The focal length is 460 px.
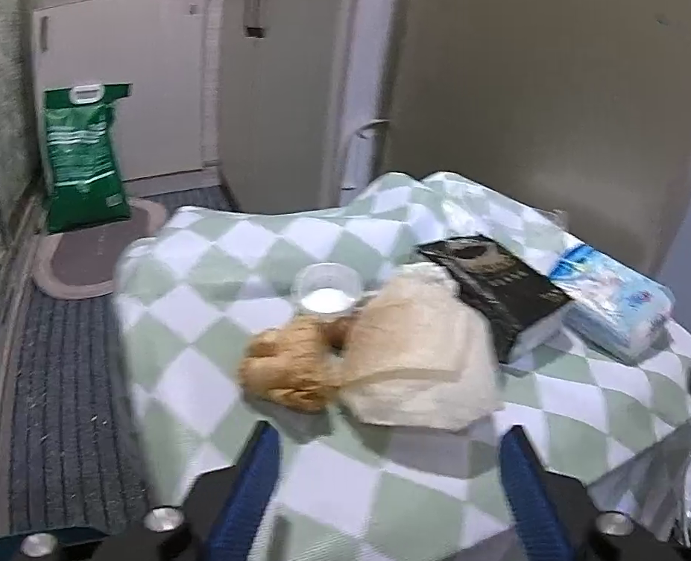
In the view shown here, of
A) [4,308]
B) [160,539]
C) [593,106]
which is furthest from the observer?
[4,308]

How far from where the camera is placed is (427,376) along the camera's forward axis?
0.148 m

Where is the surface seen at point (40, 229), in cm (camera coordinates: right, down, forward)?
(-88.9, -16.2, 110.7)

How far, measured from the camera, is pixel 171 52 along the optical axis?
3.885 feet

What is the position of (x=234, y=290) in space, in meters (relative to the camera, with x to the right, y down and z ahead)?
(-0.054, 0.004, 0.217)

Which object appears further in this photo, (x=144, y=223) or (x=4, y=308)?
(x=144, y=223)

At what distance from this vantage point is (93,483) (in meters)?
0.555

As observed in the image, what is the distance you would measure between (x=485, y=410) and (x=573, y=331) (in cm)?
11.3

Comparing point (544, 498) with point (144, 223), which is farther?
point (144, 223)

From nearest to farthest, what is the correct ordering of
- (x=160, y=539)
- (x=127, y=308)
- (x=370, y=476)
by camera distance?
(x=160, y=539), (x=370, y=476), (x=127, y=308)

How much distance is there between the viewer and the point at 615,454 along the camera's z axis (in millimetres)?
147

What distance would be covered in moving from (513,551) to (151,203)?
56.76 inches

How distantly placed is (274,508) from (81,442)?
661 millimetres

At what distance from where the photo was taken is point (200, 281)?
0.708ft

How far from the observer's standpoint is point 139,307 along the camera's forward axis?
19.0 centimetres

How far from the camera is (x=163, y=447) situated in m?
0.136

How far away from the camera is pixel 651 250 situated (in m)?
0.297

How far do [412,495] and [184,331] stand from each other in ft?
0.370

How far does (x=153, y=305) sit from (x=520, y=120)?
36.1 centimetres

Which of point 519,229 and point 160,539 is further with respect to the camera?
point 519,229

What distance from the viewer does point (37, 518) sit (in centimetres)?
48.3

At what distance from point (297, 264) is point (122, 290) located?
9.0 centimetres

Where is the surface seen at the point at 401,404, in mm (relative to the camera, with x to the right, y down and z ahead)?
(18, 41, 146)
